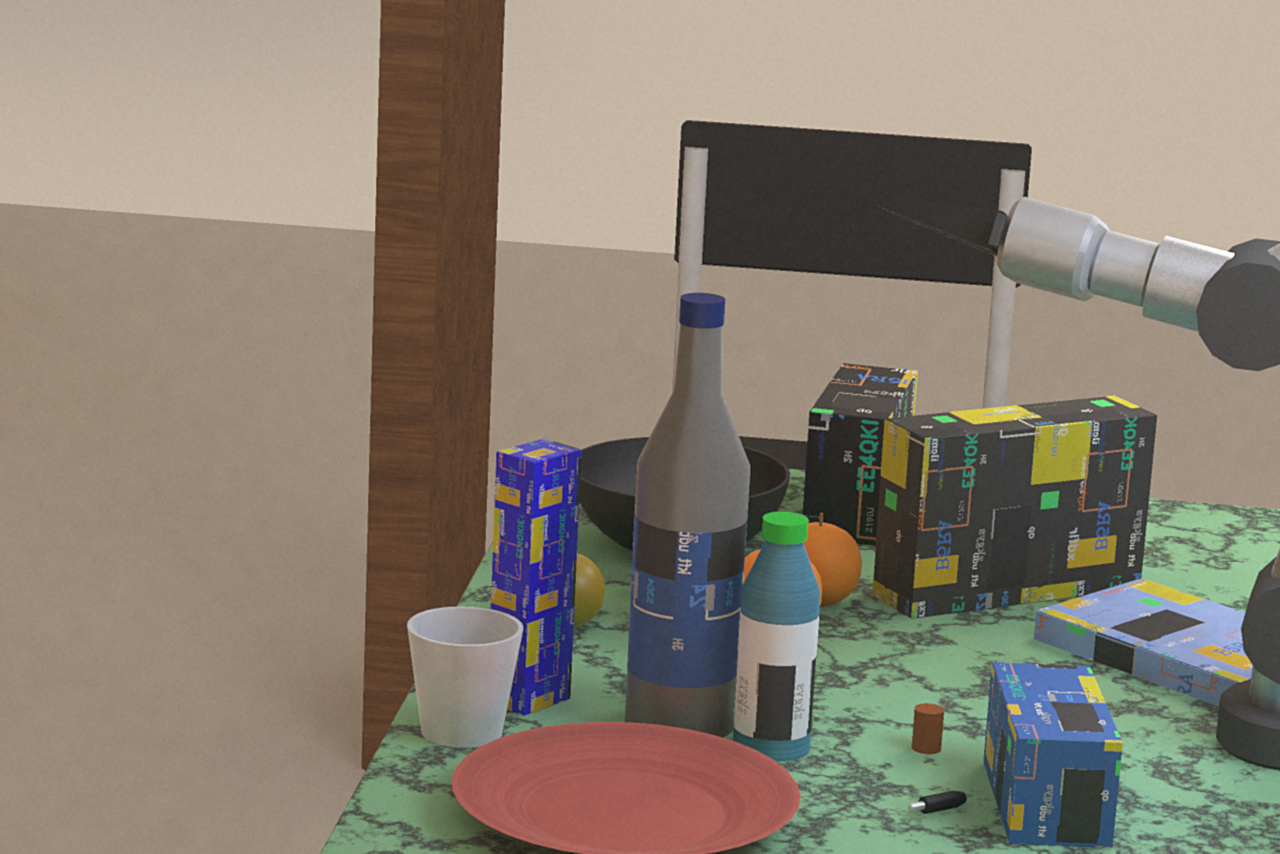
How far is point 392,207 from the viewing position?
12.495 feet

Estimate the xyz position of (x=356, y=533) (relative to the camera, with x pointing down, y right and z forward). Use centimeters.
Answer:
(16.6, -44.2, 493.4)

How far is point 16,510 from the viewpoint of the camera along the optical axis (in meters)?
4.963

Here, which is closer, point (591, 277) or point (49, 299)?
point (49, 299)

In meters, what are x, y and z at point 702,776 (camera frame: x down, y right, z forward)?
(0.228, 0.041, 2.065)

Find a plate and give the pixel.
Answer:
(625, 789)

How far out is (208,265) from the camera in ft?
21.627

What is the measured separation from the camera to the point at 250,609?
4.575 m

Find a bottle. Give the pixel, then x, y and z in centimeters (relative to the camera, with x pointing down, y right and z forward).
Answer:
[689, 543], at (7.7, 3.3, 210.0)

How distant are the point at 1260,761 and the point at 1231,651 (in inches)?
6.70

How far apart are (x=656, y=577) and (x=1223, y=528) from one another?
73.1 cm

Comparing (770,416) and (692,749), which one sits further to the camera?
(770,416)

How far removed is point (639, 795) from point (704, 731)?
11.5 cm

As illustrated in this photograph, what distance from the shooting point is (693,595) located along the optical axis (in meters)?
2.110

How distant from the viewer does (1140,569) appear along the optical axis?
2495mm

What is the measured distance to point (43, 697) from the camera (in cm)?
420.5

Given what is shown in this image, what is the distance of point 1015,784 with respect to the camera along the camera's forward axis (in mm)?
1990

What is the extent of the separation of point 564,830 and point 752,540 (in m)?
0.629

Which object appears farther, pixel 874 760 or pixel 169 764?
pixel 169 764
